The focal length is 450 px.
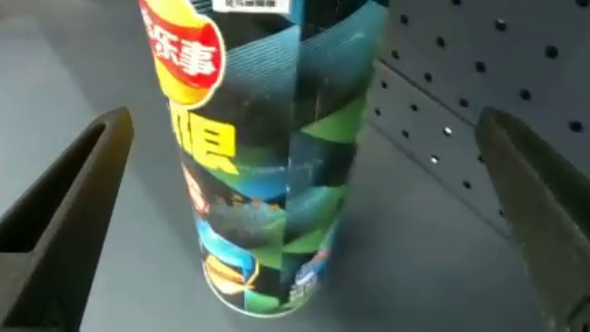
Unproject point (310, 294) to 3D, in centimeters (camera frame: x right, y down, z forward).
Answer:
(0.8, 6.4, 22.9)

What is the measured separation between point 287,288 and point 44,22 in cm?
31.8

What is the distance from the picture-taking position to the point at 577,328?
8.6cm

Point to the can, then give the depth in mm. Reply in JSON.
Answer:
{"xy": [256, 125], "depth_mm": 119}

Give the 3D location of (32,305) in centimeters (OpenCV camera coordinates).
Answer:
(-4.2, 2.2, 7.1)

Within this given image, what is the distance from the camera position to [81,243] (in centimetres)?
8.9

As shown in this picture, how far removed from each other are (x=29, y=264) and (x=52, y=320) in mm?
12

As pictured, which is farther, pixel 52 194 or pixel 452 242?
pixel 452 242

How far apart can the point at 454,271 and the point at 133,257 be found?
17.4cm

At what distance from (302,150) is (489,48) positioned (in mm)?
144

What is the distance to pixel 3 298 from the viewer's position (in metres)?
0.067

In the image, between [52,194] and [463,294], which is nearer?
[52,194]

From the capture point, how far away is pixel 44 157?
0.909 ft

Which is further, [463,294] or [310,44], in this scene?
[463,294]

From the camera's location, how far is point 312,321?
0.751 ft

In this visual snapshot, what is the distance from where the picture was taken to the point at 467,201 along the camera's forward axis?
0.278 metres

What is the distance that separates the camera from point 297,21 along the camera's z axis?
0.095 meters

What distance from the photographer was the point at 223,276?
0.670ft
